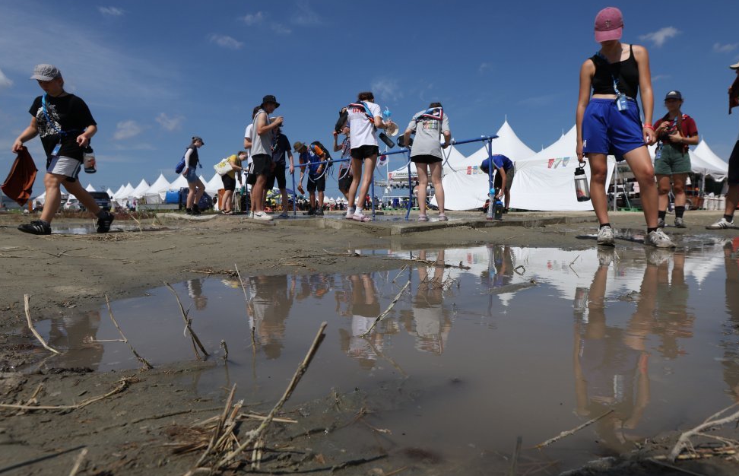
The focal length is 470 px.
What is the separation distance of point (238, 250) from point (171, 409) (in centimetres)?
287

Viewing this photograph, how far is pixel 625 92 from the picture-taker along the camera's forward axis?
13.6 feet

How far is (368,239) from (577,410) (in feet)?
13.3

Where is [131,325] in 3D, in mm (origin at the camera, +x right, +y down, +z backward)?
(-909, 337, -1867)

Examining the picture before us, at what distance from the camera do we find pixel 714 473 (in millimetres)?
755

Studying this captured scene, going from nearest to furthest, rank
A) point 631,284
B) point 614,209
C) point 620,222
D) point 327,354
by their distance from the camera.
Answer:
point 327,354, point 631,284, point 620,222, point 614,209

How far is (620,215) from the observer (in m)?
11.2

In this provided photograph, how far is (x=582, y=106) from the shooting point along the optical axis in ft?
14.1

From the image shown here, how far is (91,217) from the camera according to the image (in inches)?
508

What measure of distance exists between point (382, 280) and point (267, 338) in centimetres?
117

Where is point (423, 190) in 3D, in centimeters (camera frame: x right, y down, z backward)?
(81, -70, -685)

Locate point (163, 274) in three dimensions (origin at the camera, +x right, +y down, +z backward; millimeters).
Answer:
(-1249, 225, -2950)

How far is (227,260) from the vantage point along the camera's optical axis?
3.46 meters

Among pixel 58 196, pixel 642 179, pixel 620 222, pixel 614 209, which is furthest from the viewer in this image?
pixel 614 209

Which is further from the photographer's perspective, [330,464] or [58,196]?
[58,196]

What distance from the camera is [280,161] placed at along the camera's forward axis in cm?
857

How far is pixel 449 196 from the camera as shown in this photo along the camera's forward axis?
1012 inches

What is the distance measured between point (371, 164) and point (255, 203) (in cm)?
220

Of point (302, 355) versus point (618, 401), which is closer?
point (618, 401)

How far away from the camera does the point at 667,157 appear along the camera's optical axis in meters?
6.57

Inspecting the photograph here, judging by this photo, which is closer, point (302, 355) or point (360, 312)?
point (302, 355)

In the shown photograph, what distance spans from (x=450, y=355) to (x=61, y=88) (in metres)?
5.60

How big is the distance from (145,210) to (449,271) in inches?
599
